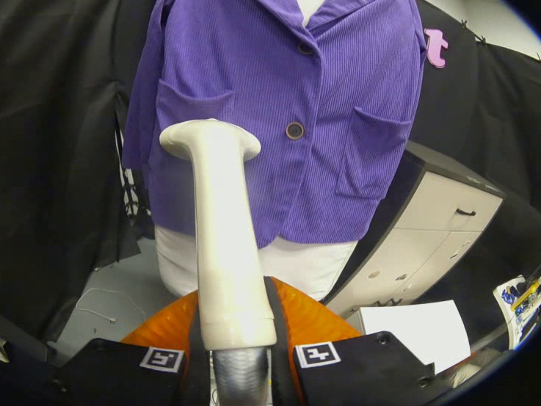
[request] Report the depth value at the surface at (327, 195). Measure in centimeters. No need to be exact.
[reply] About 34 cm
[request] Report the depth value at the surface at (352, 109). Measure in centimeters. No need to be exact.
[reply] About 29 cm
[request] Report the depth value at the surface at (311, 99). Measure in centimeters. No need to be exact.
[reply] About 27 cm
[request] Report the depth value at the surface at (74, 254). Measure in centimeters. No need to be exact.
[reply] About 88 cm
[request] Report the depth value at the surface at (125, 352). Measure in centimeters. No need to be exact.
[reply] About 6 cm
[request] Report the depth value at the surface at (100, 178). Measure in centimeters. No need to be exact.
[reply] About 95 cm
